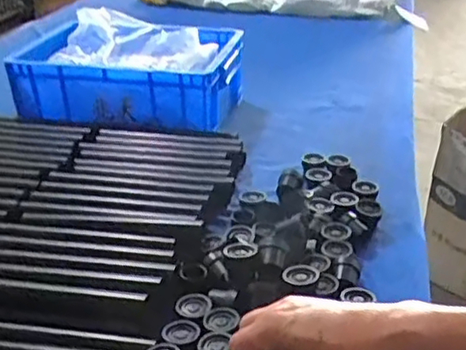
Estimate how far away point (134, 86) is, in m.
1.005
